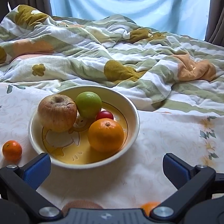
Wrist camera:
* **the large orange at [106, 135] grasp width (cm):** 5.9
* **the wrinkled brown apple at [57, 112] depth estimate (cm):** 30.8
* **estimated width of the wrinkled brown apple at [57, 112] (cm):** 6.8
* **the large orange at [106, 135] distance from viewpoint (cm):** 29.1
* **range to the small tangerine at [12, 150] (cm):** 29.6
